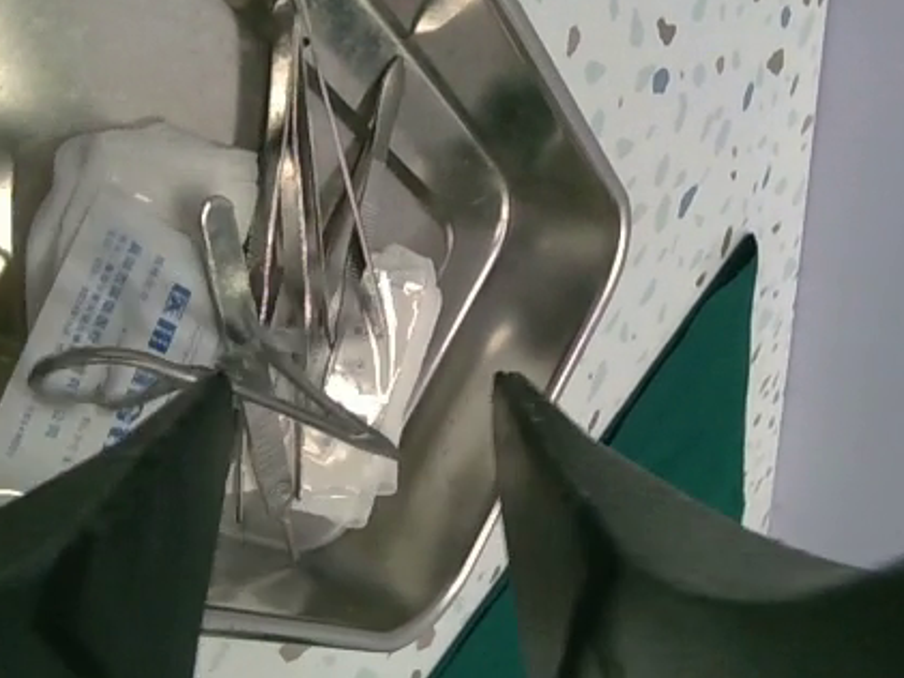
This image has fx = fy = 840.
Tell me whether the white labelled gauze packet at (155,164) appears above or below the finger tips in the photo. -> In the photo, the white labelled gauze packet at (155,164) is above the finger tips.
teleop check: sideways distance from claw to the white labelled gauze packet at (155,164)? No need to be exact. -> It comes to 4 cm to the left.
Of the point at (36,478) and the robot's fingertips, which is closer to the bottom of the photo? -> The point at (36,478) is nearer the bottom of the photo than the robot's fingertips.
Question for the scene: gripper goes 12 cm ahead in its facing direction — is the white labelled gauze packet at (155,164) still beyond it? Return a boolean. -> false
